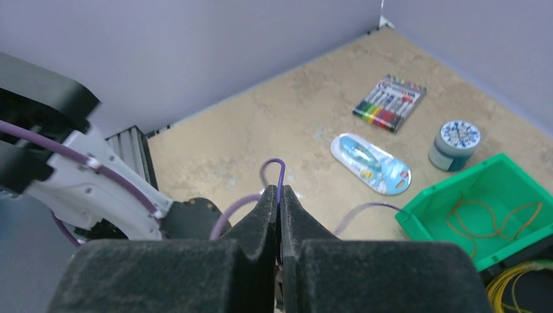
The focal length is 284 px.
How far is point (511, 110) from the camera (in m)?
0.552
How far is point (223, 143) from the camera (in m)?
0.641
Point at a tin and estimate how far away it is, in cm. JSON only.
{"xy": [455, 145], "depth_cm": 45.4}
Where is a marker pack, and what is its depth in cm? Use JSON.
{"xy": [389, 103], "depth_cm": 60.0}
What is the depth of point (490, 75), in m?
0.569
